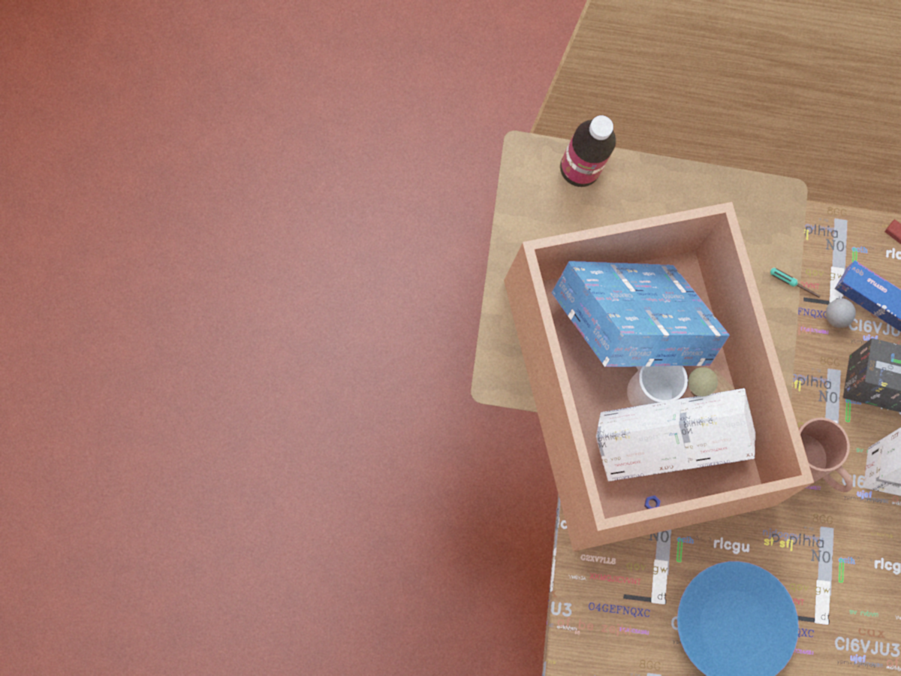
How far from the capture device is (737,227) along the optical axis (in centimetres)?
244.7

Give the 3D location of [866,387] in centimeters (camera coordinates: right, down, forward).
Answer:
(58.4, 7.0, 251.3)

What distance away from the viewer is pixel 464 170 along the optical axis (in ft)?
11.63

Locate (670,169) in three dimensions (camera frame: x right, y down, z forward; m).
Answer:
(0.325, -0.249, 2.644)

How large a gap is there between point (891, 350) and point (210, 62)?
1.60 m

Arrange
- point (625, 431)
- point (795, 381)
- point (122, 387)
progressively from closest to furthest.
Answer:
1. point (625, 431)
2. point (795, 381)
3. point (122, 387)

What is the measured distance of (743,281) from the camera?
7.990ft

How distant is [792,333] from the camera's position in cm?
259.7

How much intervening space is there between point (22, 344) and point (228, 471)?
0.45m

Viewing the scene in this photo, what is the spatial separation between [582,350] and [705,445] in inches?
10.07

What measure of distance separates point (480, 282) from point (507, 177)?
885mm

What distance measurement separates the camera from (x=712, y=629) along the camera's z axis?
246.1 centimetres

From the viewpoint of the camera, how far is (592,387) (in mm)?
2534

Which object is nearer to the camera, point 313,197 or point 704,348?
point 704,348

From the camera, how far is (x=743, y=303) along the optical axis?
245.3 cm

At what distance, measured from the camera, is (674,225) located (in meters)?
2.46

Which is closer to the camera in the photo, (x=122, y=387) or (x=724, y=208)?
(x=724, y=208)
